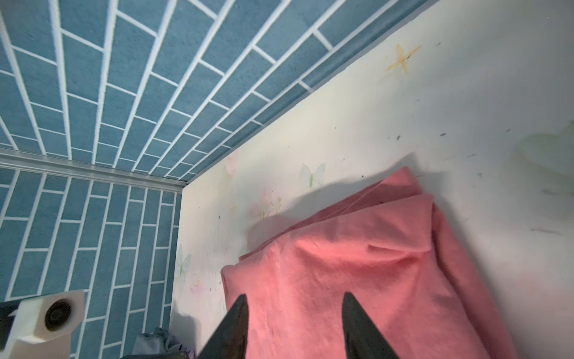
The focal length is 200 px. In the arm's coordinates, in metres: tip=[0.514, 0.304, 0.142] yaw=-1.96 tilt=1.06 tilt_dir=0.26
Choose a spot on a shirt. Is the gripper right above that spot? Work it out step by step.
Shirt: pixel (357, 280)
Spot straight below the gripper: (369, 284)
Error right in the image ~ -0.009 m
Error up in the image ~ 0.002 m
Image right, in the arm's axes = (cos(yaw), sin(yaw)) = (cos(-1.96), sin(-1.96)) = (-0.379, -0.925)
Image up, in the arm's axes = (-sin(yaw), cos(yaw)) = (0.925, -0.379)
Move = error right * image right + error up * image up = -0.009 * (-0.379, -0.925) + 0.002 * (0.925, -0.379) = (0.005, 0.008) m
Target = tip + move = (0.514, 0.304) + (0.005, 0.008) = (0.519, 0.312) m
Length of the move = sqrt(0.005**2 + 0.008**2) = 0.009 m
Lined up (within 0.02 m)? 0.009 < 0.02, so yes
